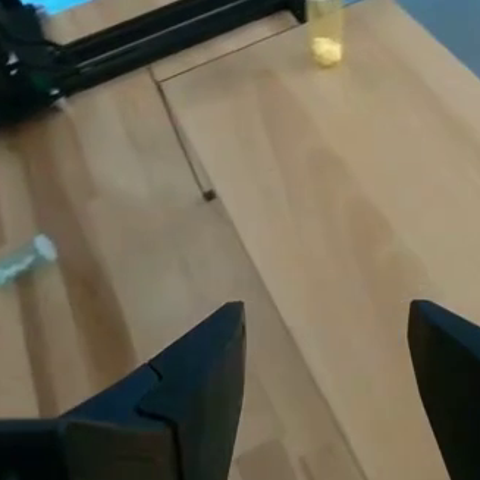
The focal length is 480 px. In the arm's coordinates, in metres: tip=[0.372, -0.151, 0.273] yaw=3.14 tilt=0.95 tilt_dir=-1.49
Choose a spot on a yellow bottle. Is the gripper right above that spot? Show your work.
Yellow bottle: at (325, 19)
Spot straight below the gripper: (345, 435)
Error right in the picture ≈ 0.002 m
Error up in the picture ≈ 0.252 m
Picture right, in the arm's axes = (cos(yaw), sin(yaw)) = (cos(3.14), sin(3.14)) = (-1.000, 0.002)
Picture up, in the arm's axes = (-sin(yaw), cos(yaw)) = (-0.002, -1.000)
Move = error right × picture right + error up × picture up = 0.002 × (-1.000, 0.002) + 0.252 × (-0.002, -1.000) = (-0.003, -0.252) m
Target = tip + move = (0.372, -0.151) + (-0.003, -0.252) = (0.369, -0.403) m
Distance to move = √((-0.003)² + (-0.252)²) = 0.252 m
Lined up (within 0.02 m)? 0.252 ≥ 0.02, so no
